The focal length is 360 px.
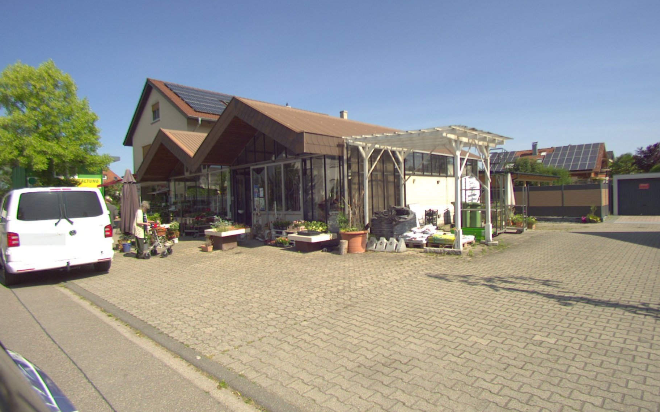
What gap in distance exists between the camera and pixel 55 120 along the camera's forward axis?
25802mm

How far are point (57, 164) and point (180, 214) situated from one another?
15.0 meters

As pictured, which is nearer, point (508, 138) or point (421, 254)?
point (421, 254)

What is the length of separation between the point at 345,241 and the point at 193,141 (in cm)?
930

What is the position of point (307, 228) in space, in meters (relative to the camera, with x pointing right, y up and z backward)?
(-0.68, -0.67, -10.86)

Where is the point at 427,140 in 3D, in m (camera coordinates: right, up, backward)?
(2.57, 1.68, -9.53)

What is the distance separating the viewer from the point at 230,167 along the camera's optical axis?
14.5m

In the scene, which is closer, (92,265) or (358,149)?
(92,265)

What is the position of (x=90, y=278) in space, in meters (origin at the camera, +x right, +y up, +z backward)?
(-5.26, -1.55, -7.93)

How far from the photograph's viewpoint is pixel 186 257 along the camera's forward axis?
10.1 metres

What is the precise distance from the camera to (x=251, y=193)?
15.4 meters

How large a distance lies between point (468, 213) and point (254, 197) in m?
8.12

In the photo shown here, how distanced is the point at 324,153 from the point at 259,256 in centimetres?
322

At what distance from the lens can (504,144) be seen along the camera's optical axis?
10049mm

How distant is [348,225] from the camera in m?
9.62

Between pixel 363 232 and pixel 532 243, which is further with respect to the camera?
pixel 532 243

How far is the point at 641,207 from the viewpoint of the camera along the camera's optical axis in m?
22.0

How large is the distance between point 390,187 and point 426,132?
13.5 ft

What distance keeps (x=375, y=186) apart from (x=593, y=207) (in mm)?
15571

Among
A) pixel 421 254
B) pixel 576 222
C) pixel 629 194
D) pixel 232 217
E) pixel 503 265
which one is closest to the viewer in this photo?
pixel 503 265

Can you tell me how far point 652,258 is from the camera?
7414 millimetres

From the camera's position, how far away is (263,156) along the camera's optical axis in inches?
592

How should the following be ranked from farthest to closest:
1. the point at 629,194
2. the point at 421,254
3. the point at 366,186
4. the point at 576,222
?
the point at 629,194 > the point at 576,222 > the point at 366,186 > the point at 421,254
